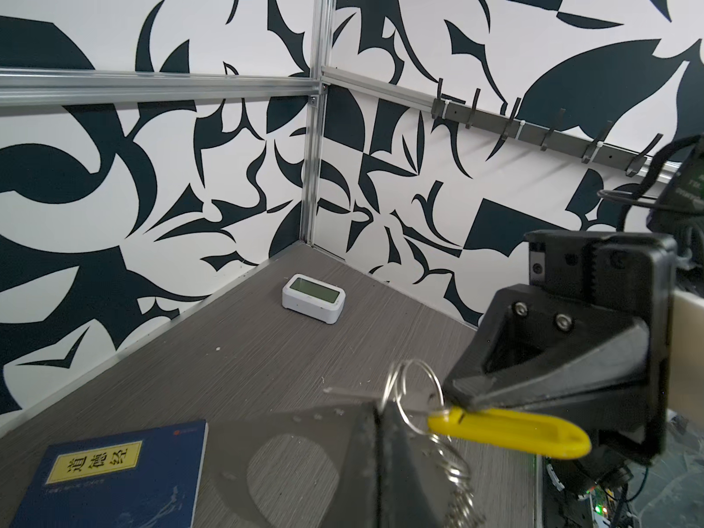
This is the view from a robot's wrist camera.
In the comparison between the spot at pixel 24,155 and the spot at pixel 412,181, the closer to the camera is the spot at pixel 24,155.
Looking through the camera, the spot at pixel 391,261 is about 34.4in away.
The camera's distance to the spot at pixel 328,200 comes out to 35.4in.
With the spot at pixel 112,125 set to zero depth, the spot at pixel 281,241 sits at 18.2in.
Measured in 3D, the distance from the spot at pixel 412,181 to the spot at pixel 328,200 is 10.8in.
The camera is separated from the spot at pixel 82,59 by 15.3in.
